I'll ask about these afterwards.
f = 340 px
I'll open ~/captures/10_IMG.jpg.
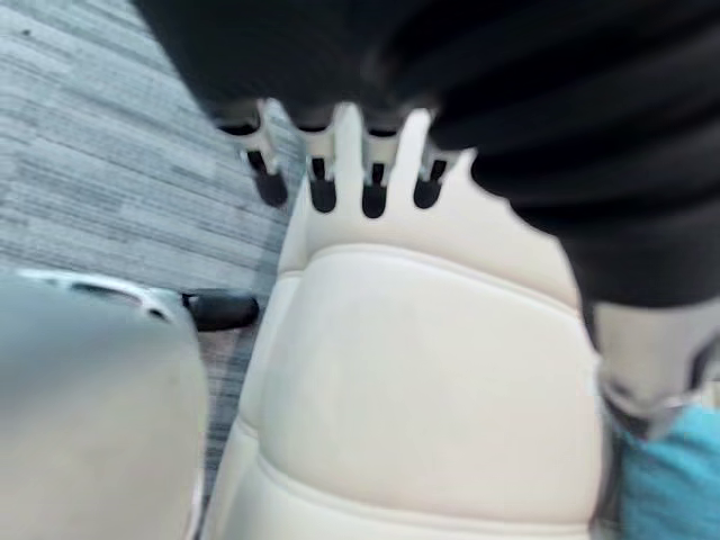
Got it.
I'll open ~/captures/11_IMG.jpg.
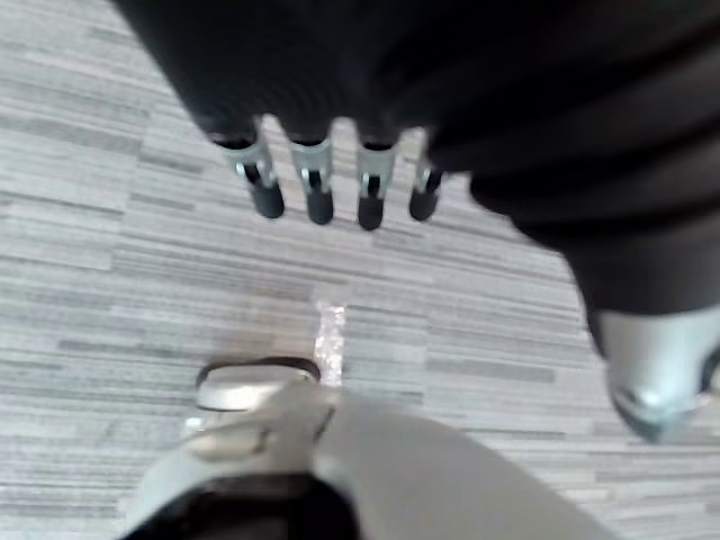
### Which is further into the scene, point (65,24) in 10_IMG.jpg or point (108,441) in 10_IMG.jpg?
Looks like point (65,24) in 10_IMG.jpg.

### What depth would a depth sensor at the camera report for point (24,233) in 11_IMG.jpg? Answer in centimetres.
The depth is 50.4 cm.

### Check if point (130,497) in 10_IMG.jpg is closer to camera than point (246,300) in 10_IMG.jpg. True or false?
True

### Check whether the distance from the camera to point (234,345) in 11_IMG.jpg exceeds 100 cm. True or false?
False

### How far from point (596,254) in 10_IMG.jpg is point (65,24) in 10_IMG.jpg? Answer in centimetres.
Around 77.8 cm, point to point.

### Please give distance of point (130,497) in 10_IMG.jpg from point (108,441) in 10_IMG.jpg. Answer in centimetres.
Around 2.8 cm.

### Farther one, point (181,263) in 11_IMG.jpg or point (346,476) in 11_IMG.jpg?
That would be point (181,263) in 11_IMG.jpg.

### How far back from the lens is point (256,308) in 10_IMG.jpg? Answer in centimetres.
Its depth is about 55.4 cm.

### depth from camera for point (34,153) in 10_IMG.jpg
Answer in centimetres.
It's 46.8 cm away.

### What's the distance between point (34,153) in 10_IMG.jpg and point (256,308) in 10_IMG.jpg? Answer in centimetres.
Best guess: 37.4 cm.

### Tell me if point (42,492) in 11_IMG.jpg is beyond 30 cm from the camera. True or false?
True

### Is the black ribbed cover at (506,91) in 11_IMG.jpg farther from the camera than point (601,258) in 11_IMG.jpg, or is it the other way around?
The more distant is point (601,258) in 11_IMG.jpg.

